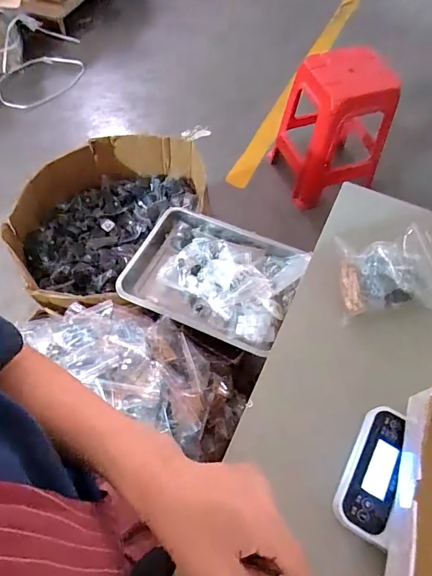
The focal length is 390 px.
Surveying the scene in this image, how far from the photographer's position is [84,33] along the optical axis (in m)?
2.39

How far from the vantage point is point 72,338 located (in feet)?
2.37

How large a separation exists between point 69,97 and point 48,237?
1473 millimetres

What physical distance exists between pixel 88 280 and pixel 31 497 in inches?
39.04

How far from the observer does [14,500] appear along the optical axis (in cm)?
18.7

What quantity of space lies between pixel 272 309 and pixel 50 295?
21.44 inches

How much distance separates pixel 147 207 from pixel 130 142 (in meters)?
0.21

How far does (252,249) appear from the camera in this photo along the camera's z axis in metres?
0.97

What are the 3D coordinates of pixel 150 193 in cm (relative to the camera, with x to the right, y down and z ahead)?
(-22.3, -32.0, 130.6)

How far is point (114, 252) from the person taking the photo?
120.5 centimetres

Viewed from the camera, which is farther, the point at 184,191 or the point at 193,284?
the point at 184,191

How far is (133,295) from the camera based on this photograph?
0.88m

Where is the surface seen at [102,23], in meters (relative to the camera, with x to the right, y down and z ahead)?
(-0.696, -1.627, 2.367)

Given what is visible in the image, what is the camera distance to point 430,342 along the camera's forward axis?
1.812 ft

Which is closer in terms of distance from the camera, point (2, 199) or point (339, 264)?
point (339, 264)

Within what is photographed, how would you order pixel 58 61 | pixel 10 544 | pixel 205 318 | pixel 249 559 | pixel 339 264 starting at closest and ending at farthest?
pixel 10 544 < pixel 249 559 < pixel 339 264 < pixel 205 318 < pixel 58 61

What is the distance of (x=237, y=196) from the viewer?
1848 mm

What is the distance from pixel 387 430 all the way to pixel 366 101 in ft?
4.50

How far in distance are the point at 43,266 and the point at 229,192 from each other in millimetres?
1009

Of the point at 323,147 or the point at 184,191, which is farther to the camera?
the point at 323,147

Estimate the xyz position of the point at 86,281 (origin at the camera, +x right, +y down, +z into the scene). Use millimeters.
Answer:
(-383, -18, 1139)

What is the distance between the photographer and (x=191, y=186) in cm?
129.5

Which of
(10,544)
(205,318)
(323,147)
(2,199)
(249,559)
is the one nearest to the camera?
(10,544)
